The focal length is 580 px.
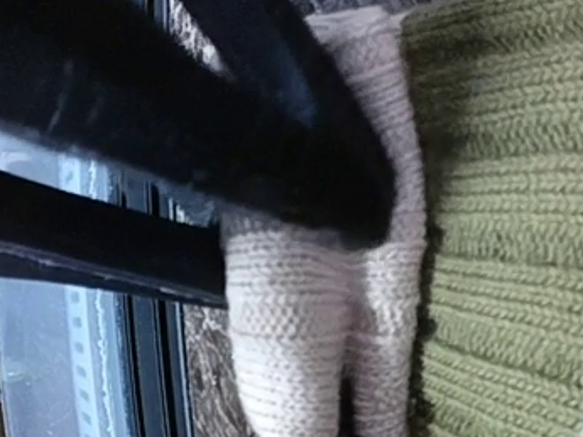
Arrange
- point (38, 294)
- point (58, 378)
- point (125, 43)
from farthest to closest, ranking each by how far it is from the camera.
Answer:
point (38, 294) → point (58, 378) → point (125, 43)

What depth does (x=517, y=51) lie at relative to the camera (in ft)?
0.20

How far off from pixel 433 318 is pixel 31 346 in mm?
348

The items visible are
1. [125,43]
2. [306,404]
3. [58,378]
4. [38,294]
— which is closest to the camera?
[125,43]

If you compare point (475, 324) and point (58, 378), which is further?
point (58, 378)

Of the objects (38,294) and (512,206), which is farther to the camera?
(38,294)

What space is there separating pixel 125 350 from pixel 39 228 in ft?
0.48

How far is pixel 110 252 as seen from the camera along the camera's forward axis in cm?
6.9

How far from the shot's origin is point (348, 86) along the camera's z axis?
71mm

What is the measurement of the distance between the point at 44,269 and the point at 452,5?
64 mm

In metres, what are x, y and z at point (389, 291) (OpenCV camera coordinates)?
(0.013, 0.009, 0.073)

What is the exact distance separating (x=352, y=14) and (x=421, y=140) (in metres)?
0.02

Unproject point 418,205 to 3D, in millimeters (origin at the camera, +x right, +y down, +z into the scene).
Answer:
(17, -2, 75)

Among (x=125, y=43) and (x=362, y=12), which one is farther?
(x=362, y=12)

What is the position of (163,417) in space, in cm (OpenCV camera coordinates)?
(-4.1, 6.3, 17.2)

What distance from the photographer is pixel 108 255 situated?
6.8 centimetres

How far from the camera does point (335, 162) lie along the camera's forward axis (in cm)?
6.7

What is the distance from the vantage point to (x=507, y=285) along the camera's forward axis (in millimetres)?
62

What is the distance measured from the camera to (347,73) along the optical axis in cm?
7.4

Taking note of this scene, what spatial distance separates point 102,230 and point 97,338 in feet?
0.53

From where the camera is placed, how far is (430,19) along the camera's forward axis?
0.245 feet

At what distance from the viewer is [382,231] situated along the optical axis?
71mm

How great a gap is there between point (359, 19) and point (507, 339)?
46mm
